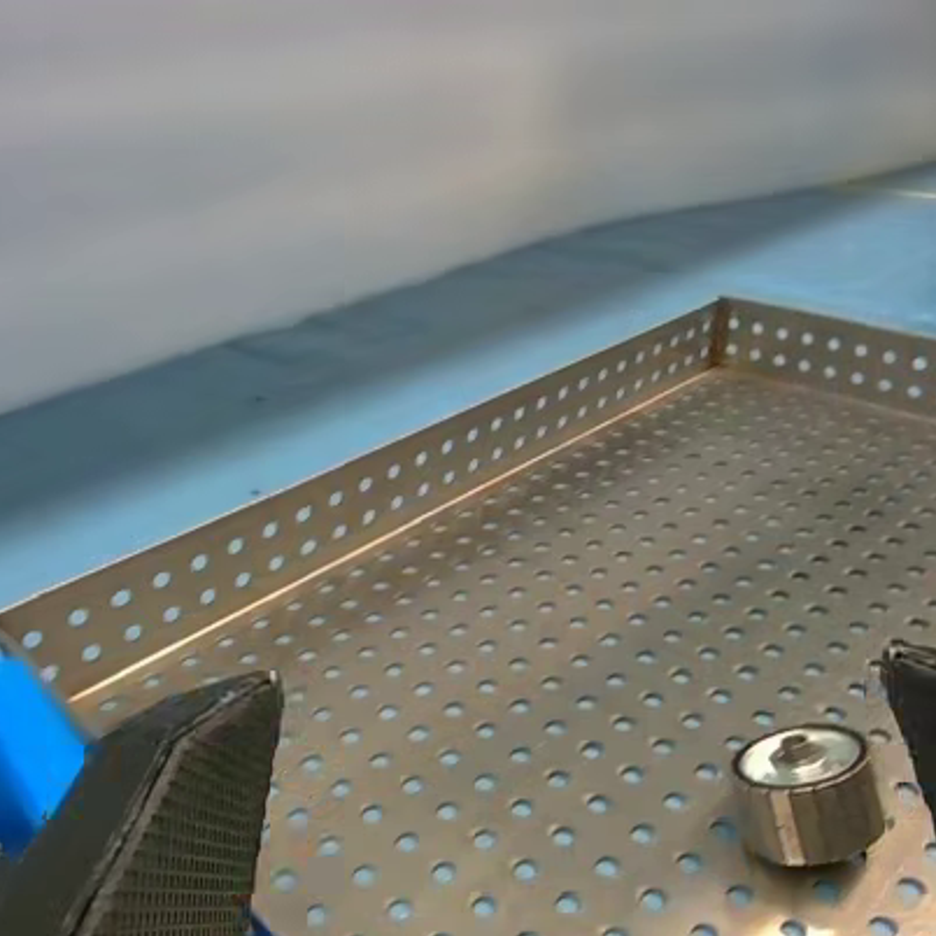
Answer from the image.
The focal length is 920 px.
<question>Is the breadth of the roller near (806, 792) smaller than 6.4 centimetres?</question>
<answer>Yes</answer>
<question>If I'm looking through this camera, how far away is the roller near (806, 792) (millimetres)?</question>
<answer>224 millimetres.</answer>
